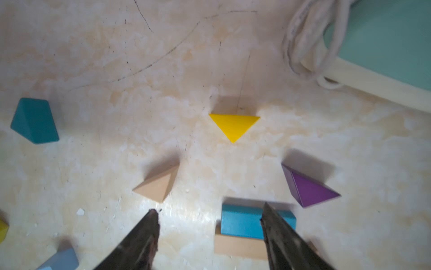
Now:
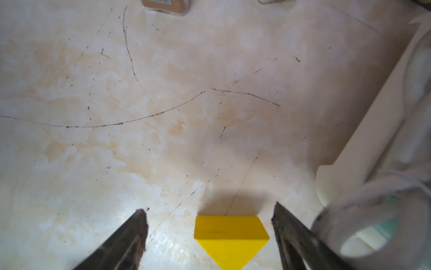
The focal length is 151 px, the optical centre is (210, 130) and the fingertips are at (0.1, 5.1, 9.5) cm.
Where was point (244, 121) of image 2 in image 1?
[233, 33]
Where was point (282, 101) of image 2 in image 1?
[257, 8]
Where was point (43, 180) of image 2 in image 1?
[114, 119]
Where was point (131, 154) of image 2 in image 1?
[162, 83]
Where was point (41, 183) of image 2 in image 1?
[113, 121]
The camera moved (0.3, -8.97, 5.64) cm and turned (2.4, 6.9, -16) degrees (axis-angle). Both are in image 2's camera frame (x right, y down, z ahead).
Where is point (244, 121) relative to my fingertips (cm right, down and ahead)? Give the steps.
In image 1: (233, 33)
Lens distortion: small, but non-square pixels can throw off triangulation
Depth by eye ≈ 14.3 cm
Right of the camera = (x − centre x) × depth / focal length = (244 − 210) × 14.3 / 151 = 3.2 cm
Down from the camera = (y − centre y) × depth / focal length = (121 − 130) × 14.3 / 151 = -0.9 cm
From the fingertips = (right, down, depth) − fingertips = (3.2, -0.9, 14.3) − (0.1, 5.1, 9.5) = (3.1, -6.0, 4.8) cm
Would the fingertips close on that exact spot? no
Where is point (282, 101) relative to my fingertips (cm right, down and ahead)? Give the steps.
In image 1: (257, 8)
Lens distortion: small, but non-square pixels can throw off triangulation
Depth by eye ≈ 14.4 cm
Right of the camera ≈ 6.8 cm
Down from the camera ≈ -2.6 cm
From the fingertips = (right, down, depth) − fingertips = (6.8, -2.6, 14.4) − (0.1, 5.1, 9.5) = (6.7, -7.7, 4.9) cm
Would the fingertips close on that exact spot? no
